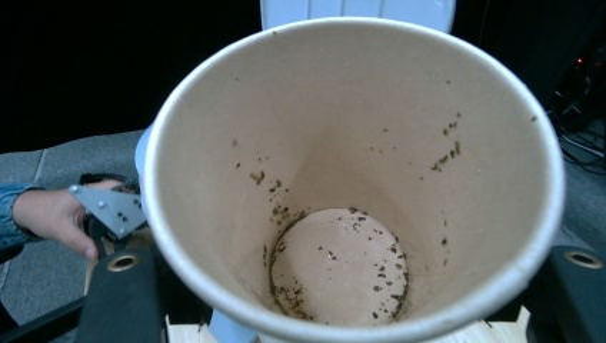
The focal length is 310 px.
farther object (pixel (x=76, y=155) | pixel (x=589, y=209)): pixel (x=76, y=155)
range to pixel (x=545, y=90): 1.4 metres
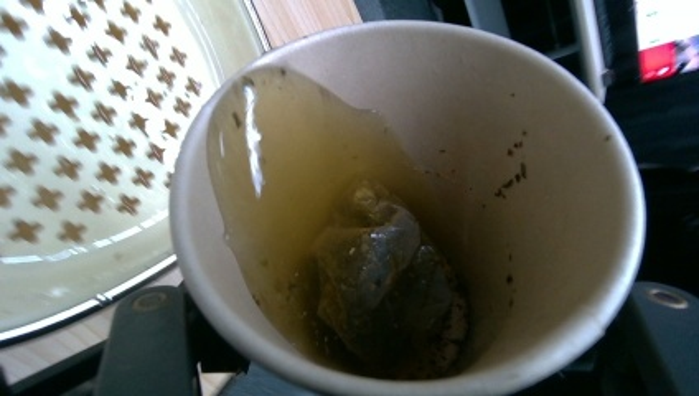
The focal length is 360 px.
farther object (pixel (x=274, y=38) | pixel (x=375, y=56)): pixel (x=274, y=38)
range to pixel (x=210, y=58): 0.3 metres
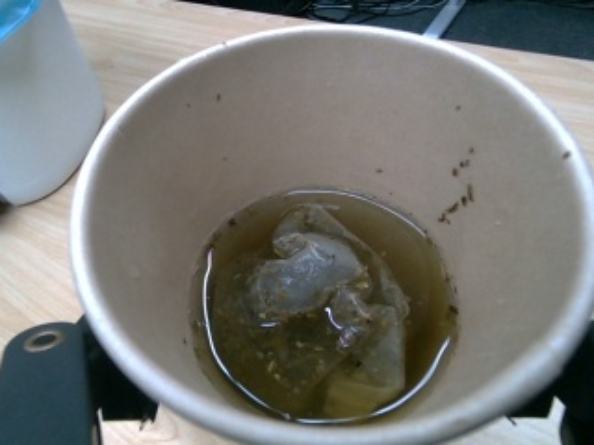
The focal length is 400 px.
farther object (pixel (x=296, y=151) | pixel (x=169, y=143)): pixel (x=296, y=151)
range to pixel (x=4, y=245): 0.3 metres
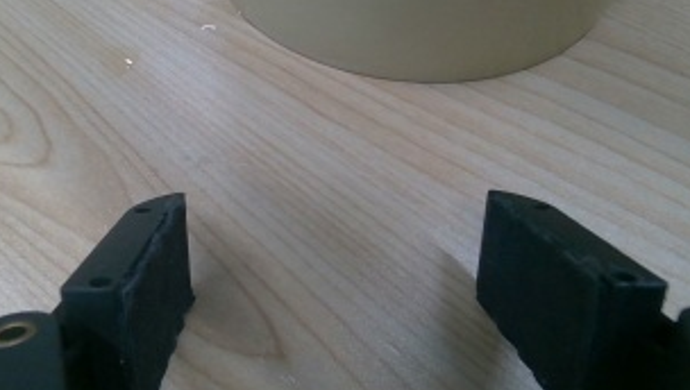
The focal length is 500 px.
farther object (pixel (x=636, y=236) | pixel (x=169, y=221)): pixel (x=636, y=236)
